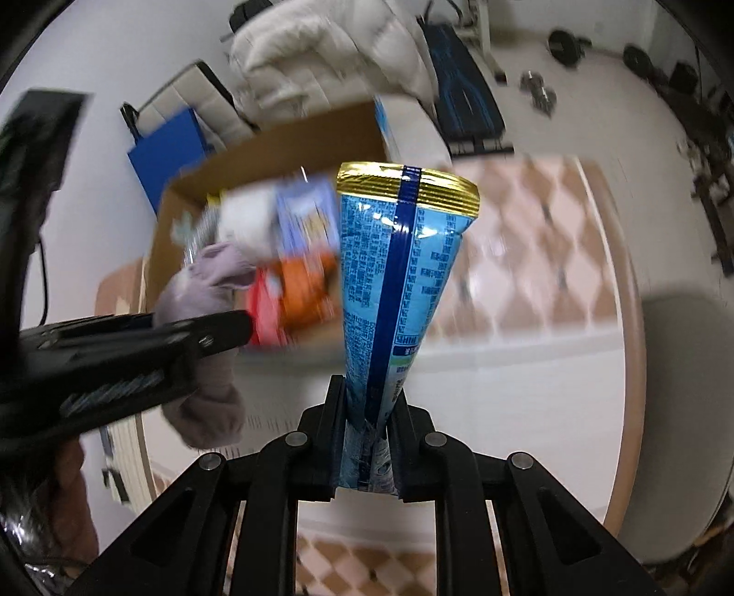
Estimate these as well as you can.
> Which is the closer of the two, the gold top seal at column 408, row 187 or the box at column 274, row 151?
the gold top seal
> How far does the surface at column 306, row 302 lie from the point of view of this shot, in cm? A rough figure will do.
27 centimetres
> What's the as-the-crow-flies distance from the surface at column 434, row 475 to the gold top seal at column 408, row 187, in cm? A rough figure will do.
7 centimetres
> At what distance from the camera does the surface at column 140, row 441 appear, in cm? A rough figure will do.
40 centimetres
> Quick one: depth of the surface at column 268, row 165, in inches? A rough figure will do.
13 inches
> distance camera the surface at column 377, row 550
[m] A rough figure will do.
0.25 metres
